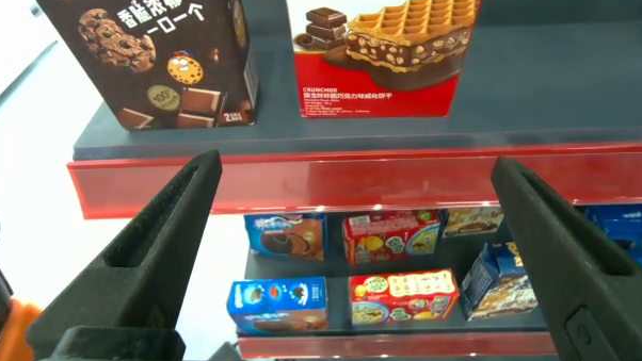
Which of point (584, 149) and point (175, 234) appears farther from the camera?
point (584, 149)

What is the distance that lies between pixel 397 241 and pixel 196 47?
0.43 meters

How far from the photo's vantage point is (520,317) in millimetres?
498

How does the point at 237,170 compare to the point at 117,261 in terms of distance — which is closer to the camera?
the point at 117,261

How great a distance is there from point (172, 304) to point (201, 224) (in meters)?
0.03

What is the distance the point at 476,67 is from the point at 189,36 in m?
0.20

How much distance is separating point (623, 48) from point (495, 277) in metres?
0.27

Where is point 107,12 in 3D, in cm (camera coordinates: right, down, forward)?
(-10.4, -8.2, 17.0)

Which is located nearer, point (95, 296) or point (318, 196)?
point (95, 296)

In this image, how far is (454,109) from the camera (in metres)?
0.23

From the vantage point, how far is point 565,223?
0.305 feet

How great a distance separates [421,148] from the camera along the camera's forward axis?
21.9cm

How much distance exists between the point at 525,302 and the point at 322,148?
427mm

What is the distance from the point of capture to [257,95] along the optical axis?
0.24 m

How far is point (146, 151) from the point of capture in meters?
0.22

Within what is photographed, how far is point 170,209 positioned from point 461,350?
0.54m

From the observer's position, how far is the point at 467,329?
0.50m

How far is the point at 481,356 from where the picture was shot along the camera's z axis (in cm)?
52.1

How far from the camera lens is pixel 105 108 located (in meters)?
0.24

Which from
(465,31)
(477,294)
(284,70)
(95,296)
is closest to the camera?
(95,296)

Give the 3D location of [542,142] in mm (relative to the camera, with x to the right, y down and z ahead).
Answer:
(140, -24, 216)

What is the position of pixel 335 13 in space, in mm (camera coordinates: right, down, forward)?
(7, -84, 175)

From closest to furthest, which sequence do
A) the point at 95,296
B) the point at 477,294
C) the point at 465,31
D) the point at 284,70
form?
the point at 95,296 < the point at 465,31 < the point at 284,70 < the point at 477,294
